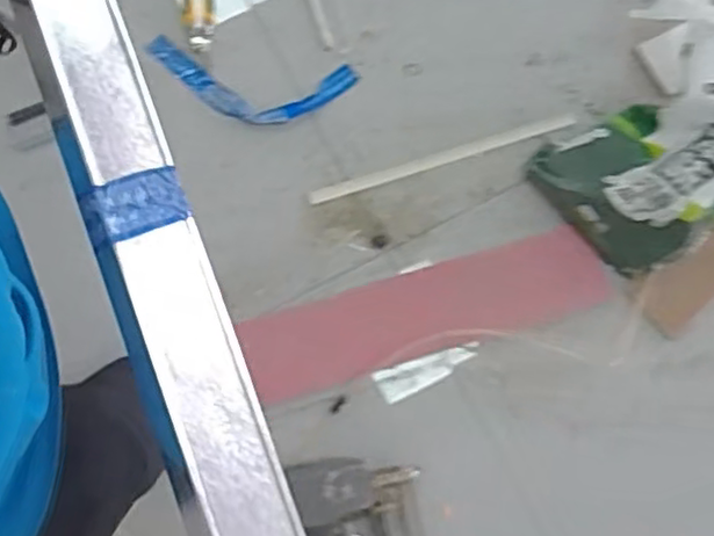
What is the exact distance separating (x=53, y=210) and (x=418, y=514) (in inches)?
30.09

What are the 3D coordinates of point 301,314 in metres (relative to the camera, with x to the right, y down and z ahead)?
(-0.104, 0.076, 1.343)

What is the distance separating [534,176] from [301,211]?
0.41 meters

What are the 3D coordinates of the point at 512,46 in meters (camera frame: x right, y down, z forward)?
(0.278, -0.415, 1.442)

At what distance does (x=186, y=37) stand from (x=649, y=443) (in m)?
1.03

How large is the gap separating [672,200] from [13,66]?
1104 millimetres

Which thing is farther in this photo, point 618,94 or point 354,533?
point 618,94

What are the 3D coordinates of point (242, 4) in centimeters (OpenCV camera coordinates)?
(-21.2, -48.7, 134.2)

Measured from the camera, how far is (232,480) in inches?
20.67

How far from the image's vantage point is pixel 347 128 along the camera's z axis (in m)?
1.38

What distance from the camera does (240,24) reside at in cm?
135.7

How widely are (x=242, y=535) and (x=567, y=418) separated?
37.23 inches

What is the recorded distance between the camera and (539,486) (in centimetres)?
134.2

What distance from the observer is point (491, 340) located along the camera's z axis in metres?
1.38

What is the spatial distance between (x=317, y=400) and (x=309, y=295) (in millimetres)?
177

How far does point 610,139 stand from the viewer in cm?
139.2

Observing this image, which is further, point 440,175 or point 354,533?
point 440,175

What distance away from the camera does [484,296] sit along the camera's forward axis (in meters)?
1.37

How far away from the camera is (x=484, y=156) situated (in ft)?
4.62

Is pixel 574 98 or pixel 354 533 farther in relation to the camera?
pixel 574 98

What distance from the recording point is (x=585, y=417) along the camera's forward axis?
136.8cm
